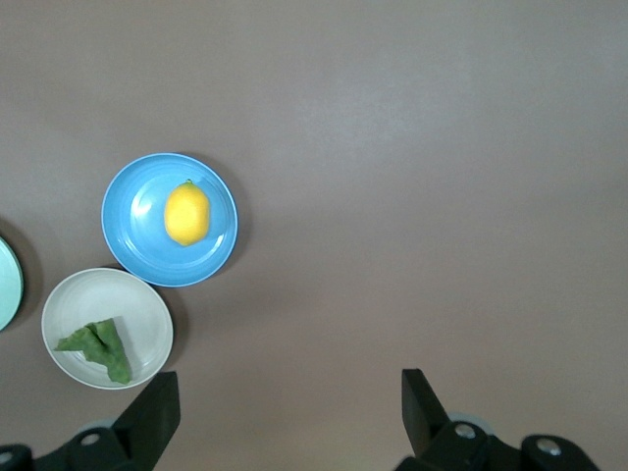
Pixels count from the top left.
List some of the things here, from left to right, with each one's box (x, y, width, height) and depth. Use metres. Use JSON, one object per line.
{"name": "mint green plate", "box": [0, 237, 24, 94], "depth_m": 0.565}
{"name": "white plate", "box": [41, 268, 132, 122], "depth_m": 0.592}
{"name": "green leaf", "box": [55, 319, 76, 66], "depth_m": 0.583}
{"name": "blue plate", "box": [101, 153, 136, 135], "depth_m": 0.566}
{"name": "yellow lemon", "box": [164, 180, 47, 66], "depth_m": 0.514}

